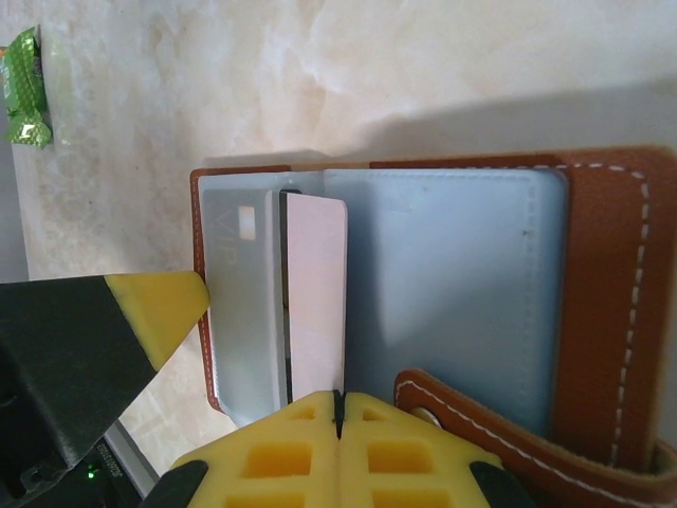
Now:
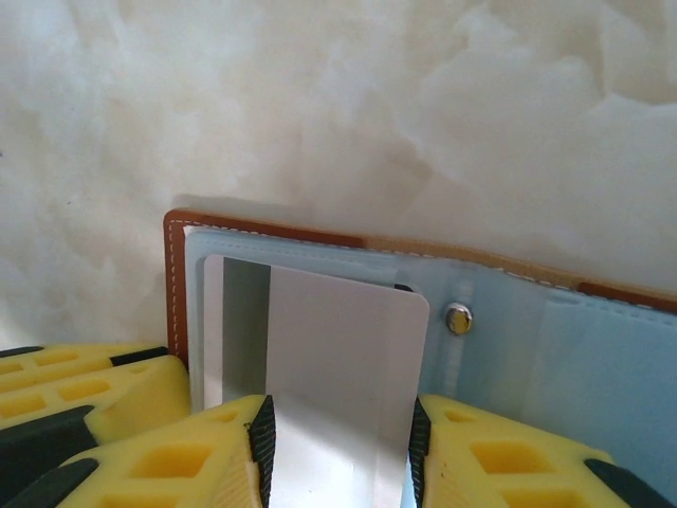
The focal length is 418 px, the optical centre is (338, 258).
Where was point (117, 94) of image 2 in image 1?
[179, 107]
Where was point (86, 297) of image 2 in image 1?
[177, 253]
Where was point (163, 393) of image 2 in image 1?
[190, 289]
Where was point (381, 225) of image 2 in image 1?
[306, 143]
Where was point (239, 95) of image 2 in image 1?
[229, 82]
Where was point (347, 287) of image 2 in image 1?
[275, 185]
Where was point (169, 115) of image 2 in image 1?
[201, 110]
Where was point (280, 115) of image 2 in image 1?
[248, 86]
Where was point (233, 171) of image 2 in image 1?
[232, 135]
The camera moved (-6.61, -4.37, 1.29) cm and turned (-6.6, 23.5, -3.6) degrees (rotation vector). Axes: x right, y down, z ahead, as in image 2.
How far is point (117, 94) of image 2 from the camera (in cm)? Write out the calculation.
Match in image 1: (179, 107)
Lens distortion: small
Corrected for the turn = (179, 107) rotated by (6.6, -23.5, 3.6) degrees = (-74, -30)
Parallax in x = -74 - 117 = -191 px
Pixels from centre = -74 - 338 = -412 px
Depth = (focal length × move right - pixels from centre × move ahead) / parallax = (418 × (-6.61) - (-412) × 1.29) / (-191) = (-2762.98 - (-531.48)) / (-191) = -2231.5 / (-191) = 11.7 cm
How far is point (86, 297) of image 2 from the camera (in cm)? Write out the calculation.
Match in image 1: (177, 253)
Lens distortion: small
Corrected for the turn = (177, 253) rotated by (6.6, -23.5, 3.6) degrees = (-75, 175)
Parallax in x = -75 - 86 = -161 px
Pixels from centre = -75 - 338 = -413 px
Depth = (focal length × move right - pixels from centre × move ahead) / parallax = (418 × (-6.61) - (-413) × 1.29) / (-161) = (-2762.98 - (-532.77)) / (-161) = -2230.21 / (-161) = 13.9 cm
